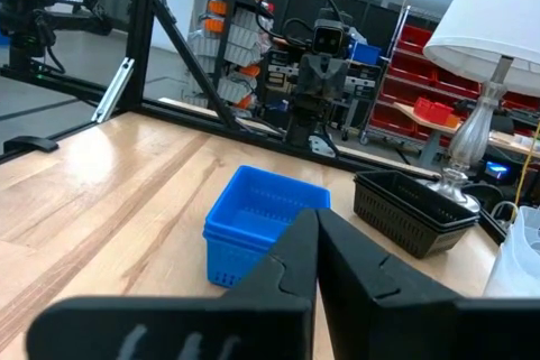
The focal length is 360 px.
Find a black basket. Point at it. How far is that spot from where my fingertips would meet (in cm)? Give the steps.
Where the fingertips would meet: pixel (314, 221), depth ≈ 10.9 cm
Black basket: pixel (410, 213), depth ≈ 47.8 cm
Forward = object depth − fingertip depth = 47.8 − 10.9 = 36.9 cm
Right of the fingertips ≈ 16.2 cm
Down from the fingertips ≈ 5.3 cm
Total distance = √(forward² + right² + down²) = √(36.9² + 16.2² + 5.3²) = 40.6 cm
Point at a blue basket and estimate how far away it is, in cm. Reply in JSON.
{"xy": [263, 199], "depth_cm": 44.8}
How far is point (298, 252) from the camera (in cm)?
7.4
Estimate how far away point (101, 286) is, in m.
0.304
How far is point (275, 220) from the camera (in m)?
0.451
